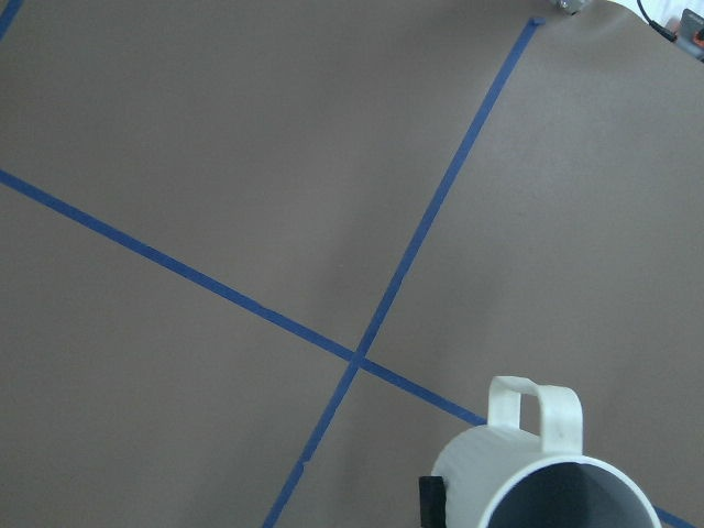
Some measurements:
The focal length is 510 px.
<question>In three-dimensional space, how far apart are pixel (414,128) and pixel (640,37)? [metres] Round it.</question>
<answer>0.23 metres</answer>
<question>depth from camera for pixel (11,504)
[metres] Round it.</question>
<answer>0.43 metres</answer>
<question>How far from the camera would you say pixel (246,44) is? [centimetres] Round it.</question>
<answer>44 centimetres</answer>
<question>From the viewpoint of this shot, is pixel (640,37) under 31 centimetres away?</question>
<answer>no</answer>
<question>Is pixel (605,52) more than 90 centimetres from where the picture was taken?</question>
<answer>no</answer>
